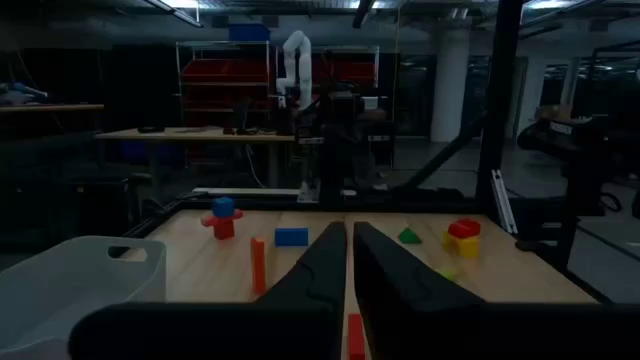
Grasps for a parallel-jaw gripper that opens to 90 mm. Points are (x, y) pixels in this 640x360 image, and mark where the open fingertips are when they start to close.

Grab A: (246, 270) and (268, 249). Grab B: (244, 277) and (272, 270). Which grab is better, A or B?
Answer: A

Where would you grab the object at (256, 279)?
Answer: [[244, 262], [270, 256]]

